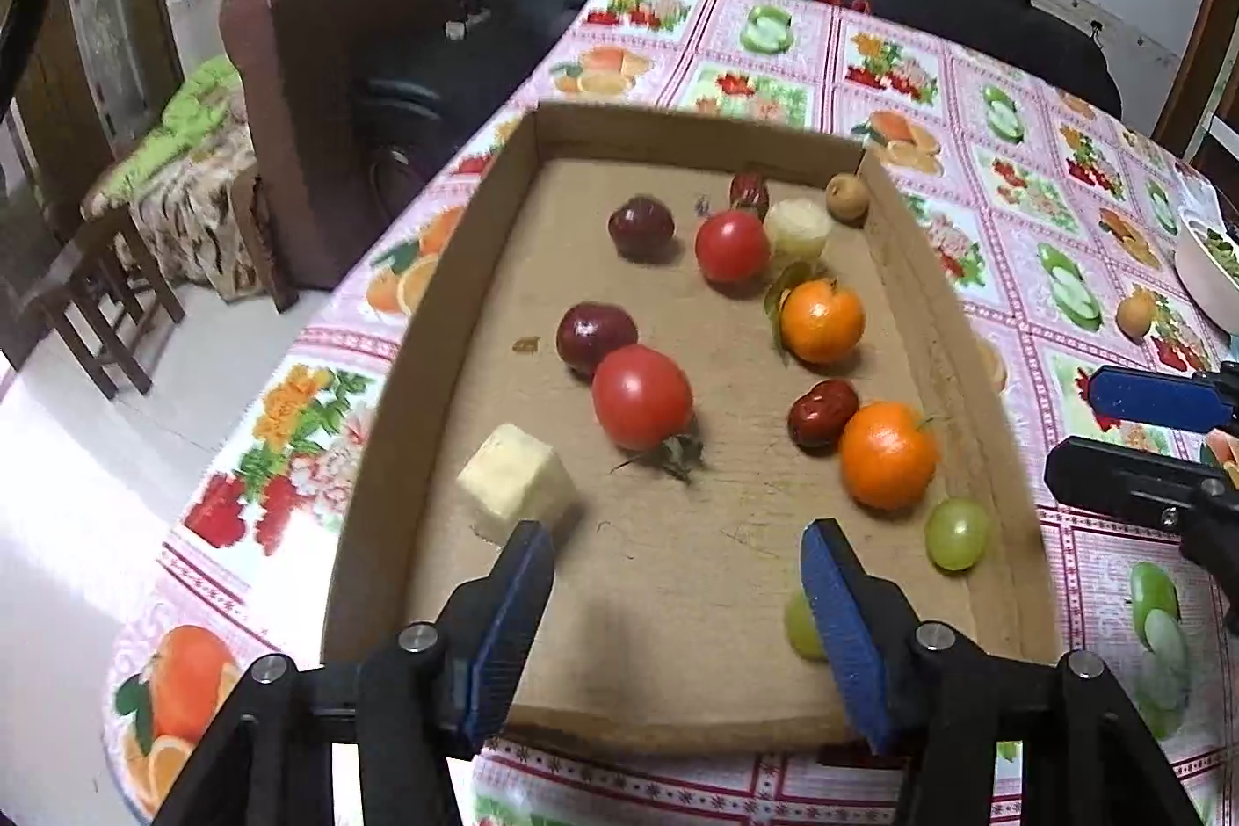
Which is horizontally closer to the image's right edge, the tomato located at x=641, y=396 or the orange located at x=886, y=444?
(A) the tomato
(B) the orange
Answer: (B)
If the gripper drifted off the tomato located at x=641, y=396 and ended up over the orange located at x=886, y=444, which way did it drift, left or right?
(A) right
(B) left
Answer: (A)
